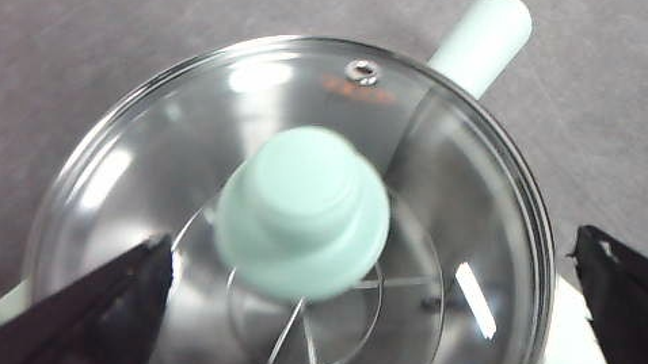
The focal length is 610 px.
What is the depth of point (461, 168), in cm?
22.2
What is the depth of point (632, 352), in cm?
10.0
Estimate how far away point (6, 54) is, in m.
0.39
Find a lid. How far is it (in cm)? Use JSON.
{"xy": [437, 154], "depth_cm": 22.6}
